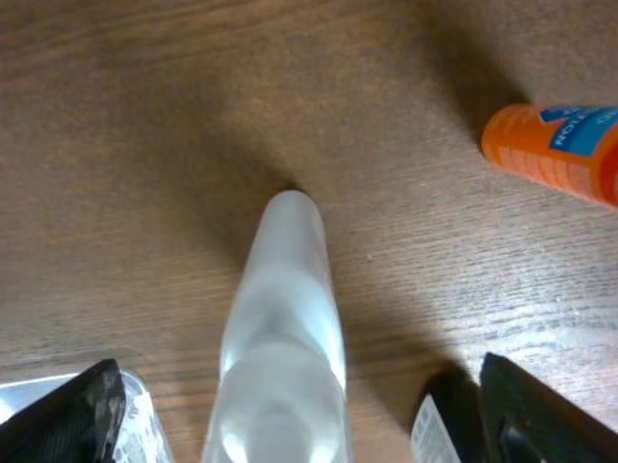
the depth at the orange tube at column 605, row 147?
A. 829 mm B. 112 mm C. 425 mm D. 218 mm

B

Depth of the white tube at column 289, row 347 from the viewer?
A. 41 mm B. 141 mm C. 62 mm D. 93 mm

D

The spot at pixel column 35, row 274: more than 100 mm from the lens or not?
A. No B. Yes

B

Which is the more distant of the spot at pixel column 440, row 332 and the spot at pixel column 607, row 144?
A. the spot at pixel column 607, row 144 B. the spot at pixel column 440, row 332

B

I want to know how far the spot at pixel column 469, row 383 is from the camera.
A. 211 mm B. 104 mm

A

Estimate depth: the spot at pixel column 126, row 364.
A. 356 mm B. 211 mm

B

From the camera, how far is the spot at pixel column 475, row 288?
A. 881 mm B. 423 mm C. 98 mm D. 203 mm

D

